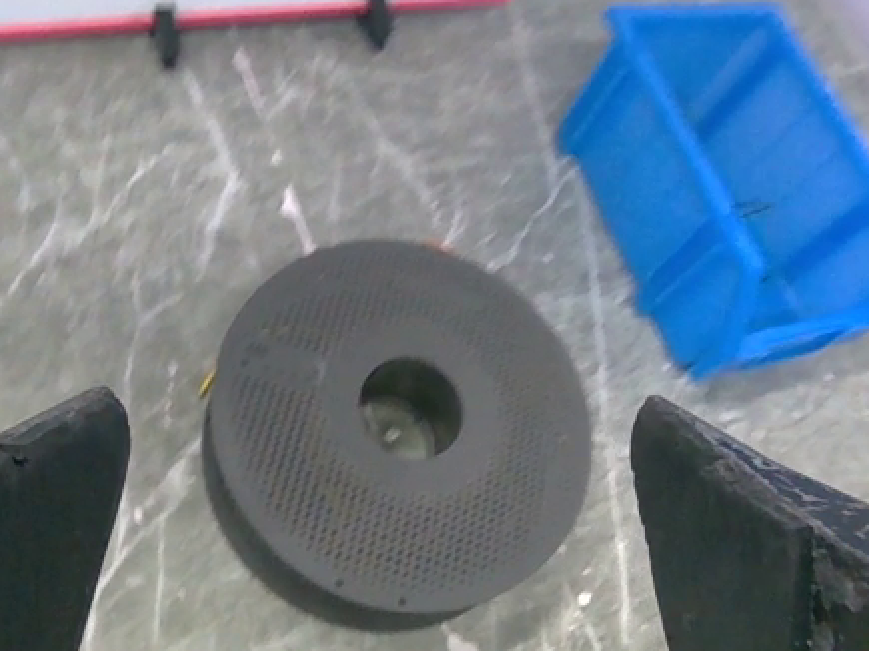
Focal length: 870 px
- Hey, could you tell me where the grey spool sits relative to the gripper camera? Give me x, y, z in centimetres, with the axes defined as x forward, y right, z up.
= (50.4, -1.1, -6.7)
